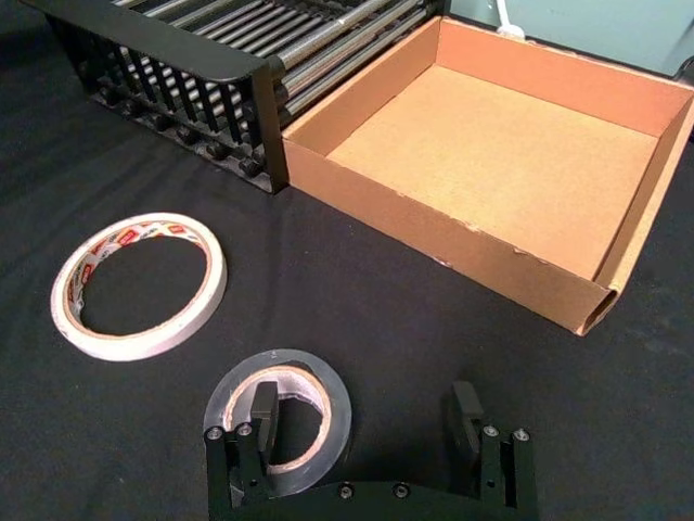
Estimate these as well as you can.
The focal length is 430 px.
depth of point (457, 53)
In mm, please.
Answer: around 362 millimetres
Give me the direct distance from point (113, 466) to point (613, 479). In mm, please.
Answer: around 212 millimetres
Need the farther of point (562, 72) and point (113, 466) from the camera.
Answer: point (562, 72)
